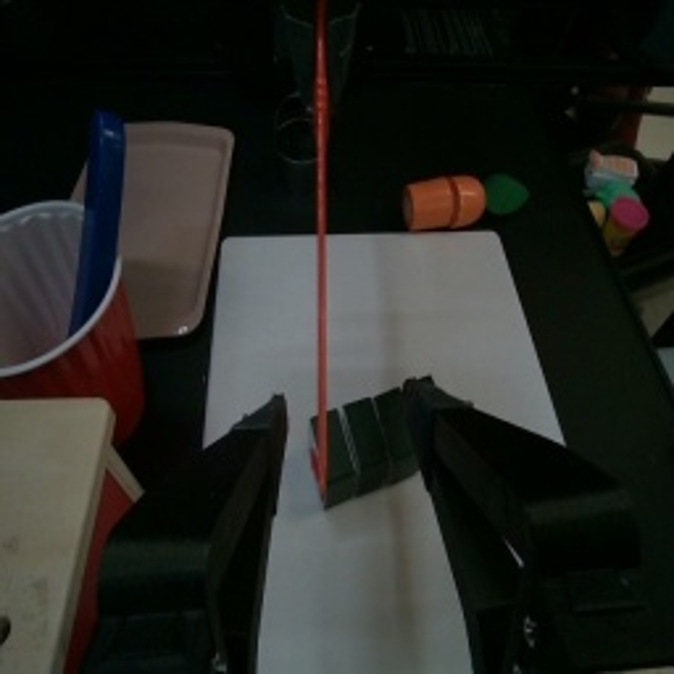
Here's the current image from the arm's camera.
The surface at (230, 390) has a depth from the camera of 37 centimeters.
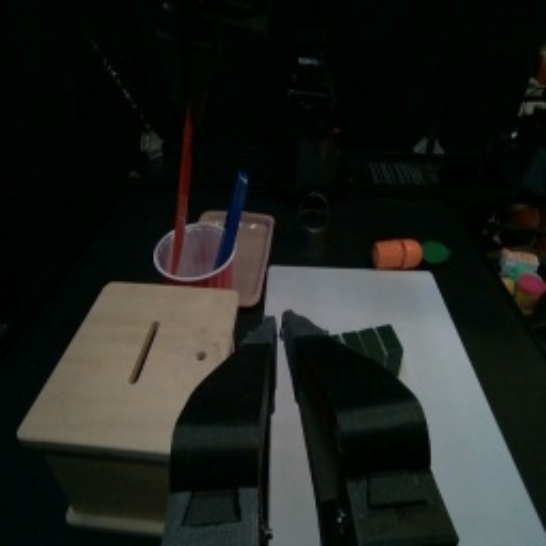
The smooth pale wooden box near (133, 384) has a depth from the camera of 28 centimeters.
